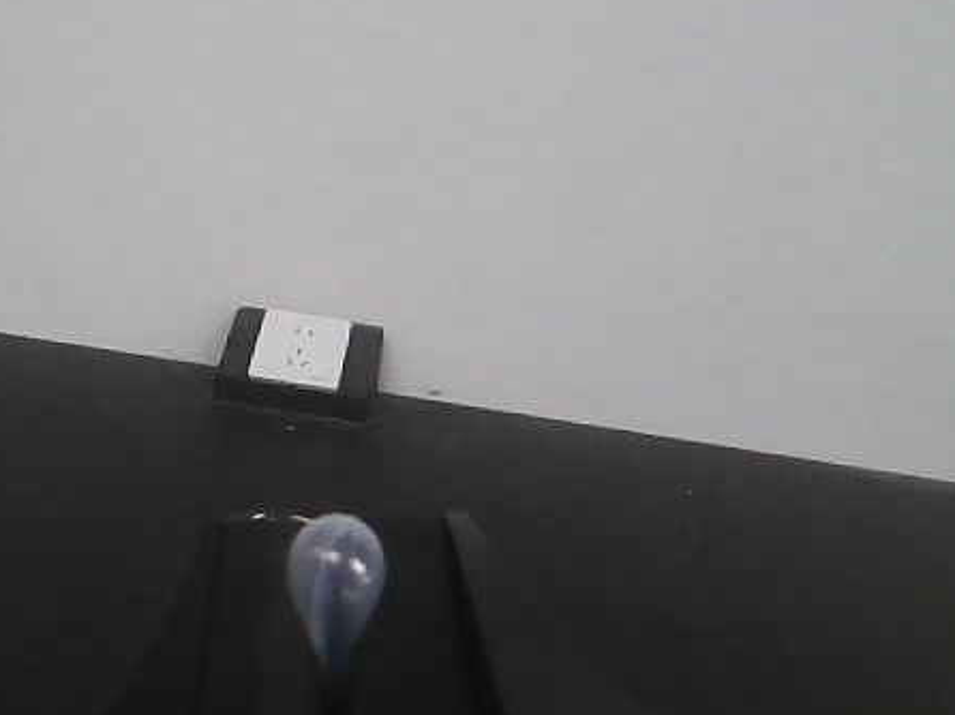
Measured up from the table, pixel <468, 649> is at 0.306 metres.
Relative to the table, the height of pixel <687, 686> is 0.000 metres.
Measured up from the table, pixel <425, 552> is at 0.306 metres.
